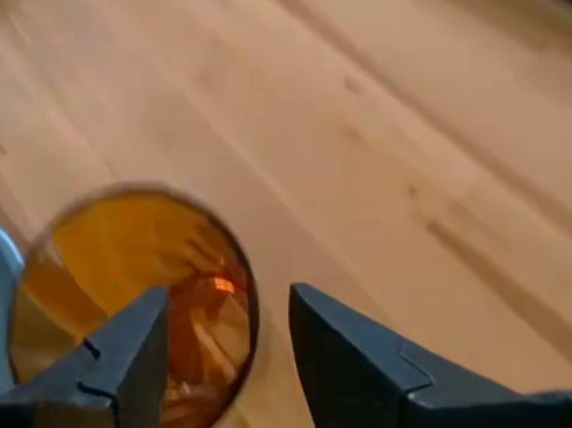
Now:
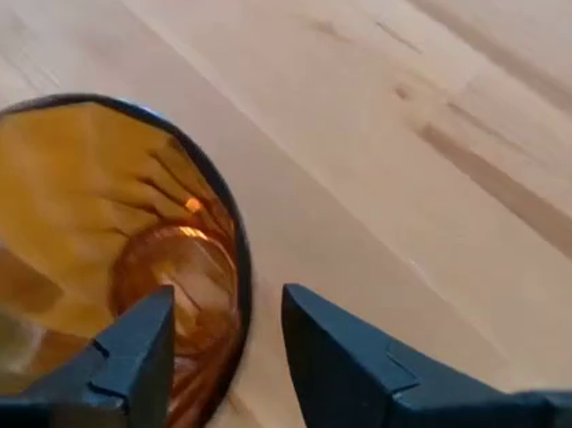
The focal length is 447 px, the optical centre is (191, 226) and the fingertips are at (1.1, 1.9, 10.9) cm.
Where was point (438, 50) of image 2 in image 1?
[443, 158]
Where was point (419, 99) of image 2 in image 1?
[426, 198]
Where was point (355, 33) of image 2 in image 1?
[376, 140]
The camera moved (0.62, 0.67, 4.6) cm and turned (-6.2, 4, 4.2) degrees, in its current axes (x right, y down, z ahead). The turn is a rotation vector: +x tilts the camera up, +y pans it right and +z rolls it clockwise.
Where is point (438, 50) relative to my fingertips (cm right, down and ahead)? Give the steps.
Same point in image 1: (443, 158)
Lens distortion: small
With the camera's turn undone = (443, 158) rotated by (6.2, -4, -4.2) degrees = (402, 94)
Shift in y = 94 - 50 = 44 px
Pixels from centre = 94 - 226 = -132 px
Depth = (focal length · move down - pixels from centre · move ahead) / shift = (447 · 0.67 - (-132) · 4.6) / 44 = (299.49 - (-607.2)) / 44 = 906.69 / 44 = 20.6 cm
Right of the camera = (x - centre x) · depth / focal length = (438 - 191) · 20.6 / 447 = 11.4 cm
Down from the camera = (y - centre y) · depth / focal length = (50 - 226) · 20.6 / 447 = -8.1 cm
From the fingertips = (right, down, depth) - fingertips = (11.4, -8.1, 20.6) - (1.1, 1.9, 10.9) = (10.3, -10.0, 9.7) cm
Between the fingers? no
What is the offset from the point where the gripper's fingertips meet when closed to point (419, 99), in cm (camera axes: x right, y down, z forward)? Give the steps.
Same point in image 1: (426, 198)
Lens distortion: small
With the camera's turn undone = (426, 198) rotated by (6.2, -4, -4.2) degrees = (386, 135)
Shift in y = 135 - 99 = 36 px
Pixels from centre = 135 - 226 = -91 px
Depth = (focal length · move down - pixels from centre · move ahead) / shift = (447 · 0.67 - (-91) · 4.6) / 36 = (299.49 - (-418.6)) / 36 = 718.09 / 36 = 19.9 cm
Right of the camera = (x - centre x) · depth / focal length = (419 - 191) · 19.9 / 447 = 10.2 cm
Down from the camera = (y - centre y) · depth / focal length = (99 - 226) · 19.9 / 447 = -5.7 cm
From the fingertips = (right, down, depth) - fingertips = (10.2, -5.7, 19.9) - (1.1, 1.9, 10.9) = (9.1, -7.6, 9.0) cm
Between the fingers? no
